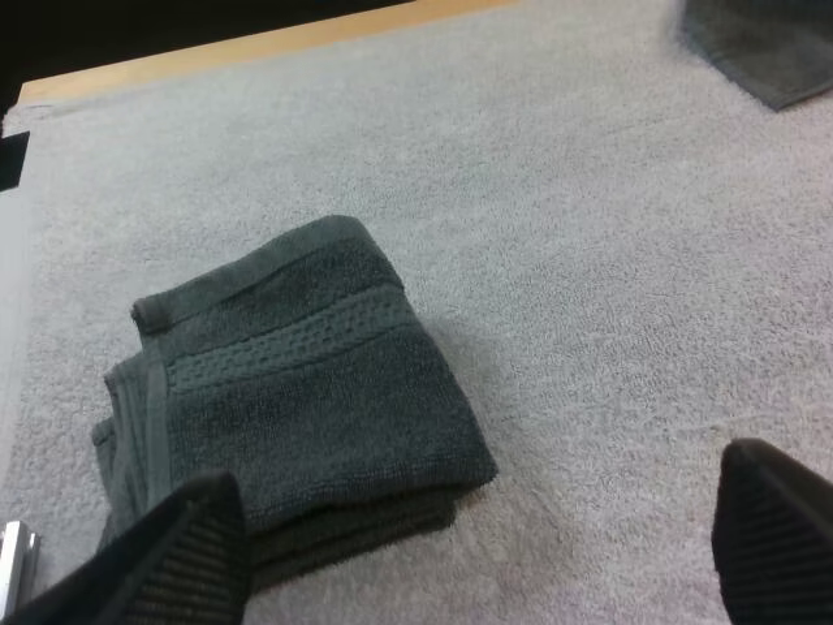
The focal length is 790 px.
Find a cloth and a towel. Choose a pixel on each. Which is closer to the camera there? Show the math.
Cloth: pixel (771, 46), depth ≈ 54.4 cm
Towel: pixel (288, 371), depth ≈ 35.6 cm
Comparison: 35.6 < 54.4
Closer: towel
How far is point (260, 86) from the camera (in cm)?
57.8
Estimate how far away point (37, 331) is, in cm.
45.4
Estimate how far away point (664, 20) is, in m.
0.594
